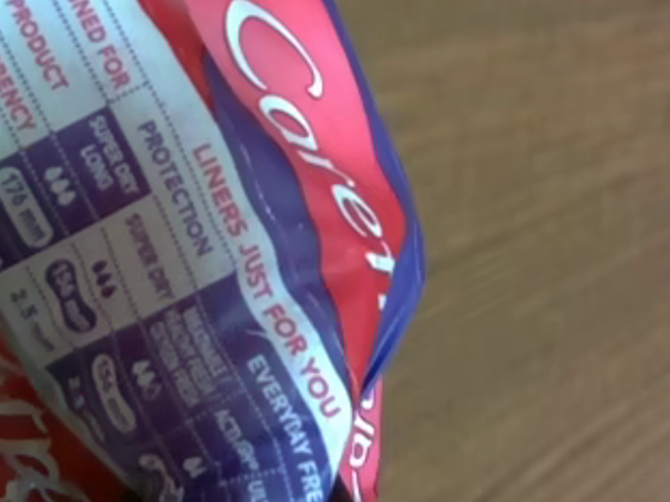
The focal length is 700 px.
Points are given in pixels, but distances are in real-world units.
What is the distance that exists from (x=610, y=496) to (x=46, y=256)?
31.1 centimetres

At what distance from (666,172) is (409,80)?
0.152 metres

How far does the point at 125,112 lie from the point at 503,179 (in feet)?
0.749

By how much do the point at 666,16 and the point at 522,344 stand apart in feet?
0.554

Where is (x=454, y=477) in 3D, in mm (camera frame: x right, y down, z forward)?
(43, 84, 271)

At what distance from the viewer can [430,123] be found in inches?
10.17

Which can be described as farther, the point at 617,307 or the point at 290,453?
the point at 617,307

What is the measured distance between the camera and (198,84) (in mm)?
73

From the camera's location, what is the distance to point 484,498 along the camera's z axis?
279 millimetres

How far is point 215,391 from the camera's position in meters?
0.069

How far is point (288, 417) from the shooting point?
7.0 cm

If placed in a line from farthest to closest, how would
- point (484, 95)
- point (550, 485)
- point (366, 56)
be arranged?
point (550, 485), point (484, 95), point (366, 56)

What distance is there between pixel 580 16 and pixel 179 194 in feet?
0.905

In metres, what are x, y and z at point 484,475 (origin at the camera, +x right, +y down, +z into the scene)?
(0.055, 0.085, 0.279)

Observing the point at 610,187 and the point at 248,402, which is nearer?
the point at 248,402

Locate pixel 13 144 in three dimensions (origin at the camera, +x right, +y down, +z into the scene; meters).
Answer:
(-0.032, -0.011, 0.066)

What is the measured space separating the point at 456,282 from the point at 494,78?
3.14 inches

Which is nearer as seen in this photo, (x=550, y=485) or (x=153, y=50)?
(x=153, y=50)

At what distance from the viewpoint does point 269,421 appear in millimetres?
70

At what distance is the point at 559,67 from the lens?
296 millimetres

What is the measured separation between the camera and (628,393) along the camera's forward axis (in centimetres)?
32.7

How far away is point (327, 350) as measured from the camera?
75 mm

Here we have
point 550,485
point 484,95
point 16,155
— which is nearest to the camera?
point 16,155
